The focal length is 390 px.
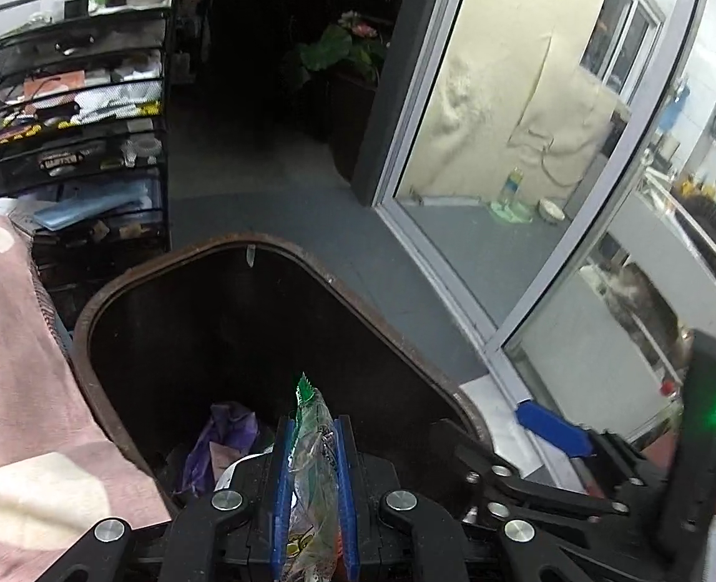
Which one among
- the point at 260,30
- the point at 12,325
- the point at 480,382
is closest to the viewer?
the point at 12,325

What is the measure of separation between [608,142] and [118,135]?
2.728 metres

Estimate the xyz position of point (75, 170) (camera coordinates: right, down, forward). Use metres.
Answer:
(-0.402, -0.191, 0.429)

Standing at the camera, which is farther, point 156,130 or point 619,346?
point 619,346

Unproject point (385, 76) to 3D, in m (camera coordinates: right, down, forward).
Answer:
(0.127, -0.847, 1.345)

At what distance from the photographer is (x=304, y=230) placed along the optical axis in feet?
4.855

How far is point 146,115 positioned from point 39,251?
28.1 centimetres

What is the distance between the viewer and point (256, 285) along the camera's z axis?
1.167 ft

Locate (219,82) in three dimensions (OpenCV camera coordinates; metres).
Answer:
(-1.100, -1.789, 2.742)

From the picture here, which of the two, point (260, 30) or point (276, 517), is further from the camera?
point (260, 30)

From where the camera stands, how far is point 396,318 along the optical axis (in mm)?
1248

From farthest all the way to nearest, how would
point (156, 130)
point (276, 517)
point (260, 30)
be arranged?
point (260, 30) > point (156, 130) > point (276, 517)

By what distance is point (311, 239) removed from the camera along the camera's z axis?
4.742ft

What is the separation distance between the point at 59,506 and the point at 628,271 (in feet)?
3.585

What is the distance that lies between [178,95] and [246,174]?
147.6 cm

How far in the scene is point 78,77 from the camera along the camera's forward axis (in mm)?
414

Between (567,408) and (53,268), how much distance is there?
52.21 inches

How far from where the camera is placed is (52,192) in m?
0.544

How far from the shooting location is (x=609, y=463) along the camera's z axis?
158mm

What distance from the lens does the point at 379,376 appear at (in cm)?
31.2

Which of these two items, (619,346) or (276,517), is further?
(619,346)

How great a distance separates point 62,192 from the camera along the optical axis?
1.814 feet

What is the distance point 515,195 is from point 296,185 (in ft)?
3.924
